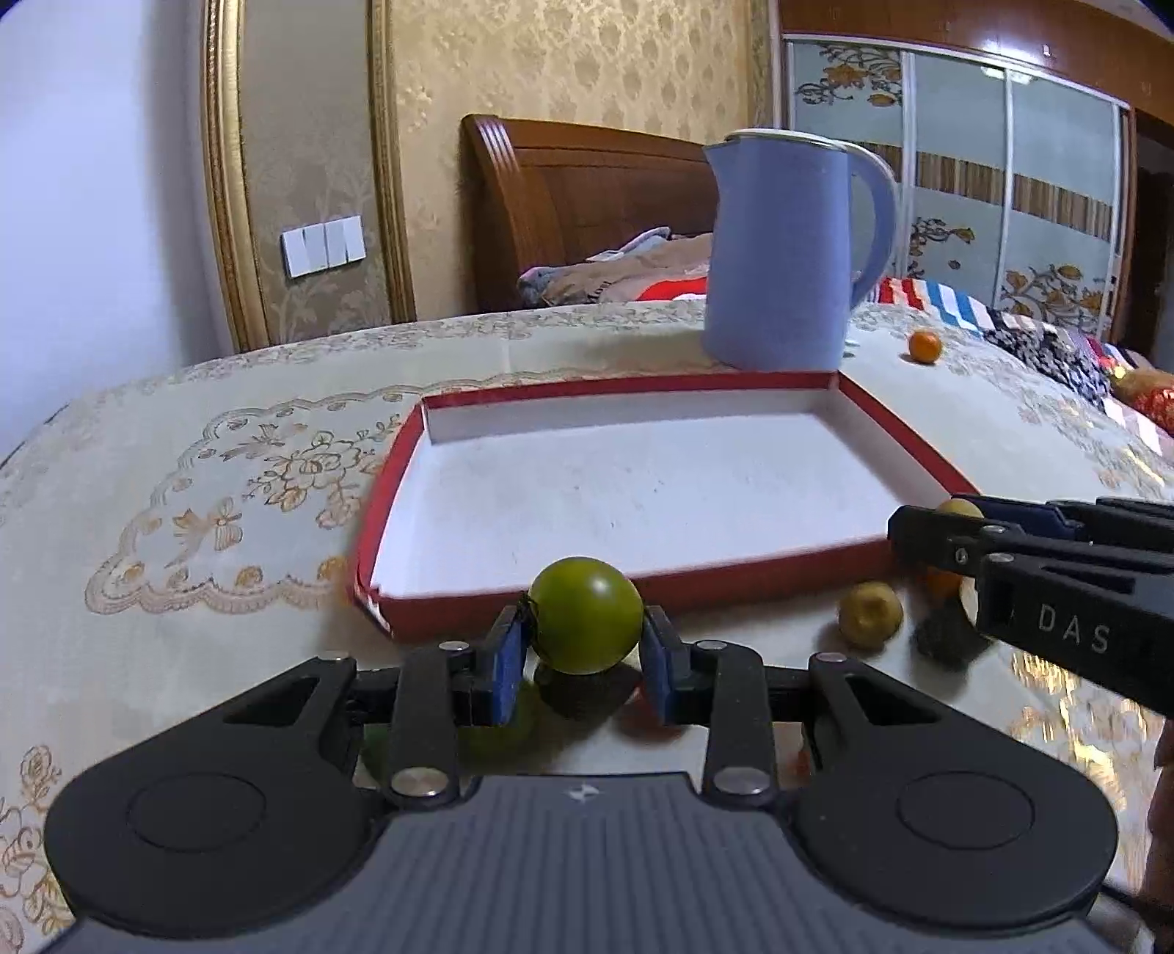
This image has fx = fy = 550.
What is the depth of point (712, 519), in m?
0.30
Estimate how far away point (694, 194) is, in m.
1.87
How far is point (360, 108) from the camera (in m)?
0.83
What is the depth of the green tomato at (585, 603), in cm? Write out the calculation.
Physical size ≈ 3.2 cm
Edge pixels: (581, 557), (593, 672)
Apparent size = √((593 − 581)² + (672 − 557)²) = 116 px
Distance = focal length × physical size / apparent size = 550 × 3.2 / 116 = 15.2 cm
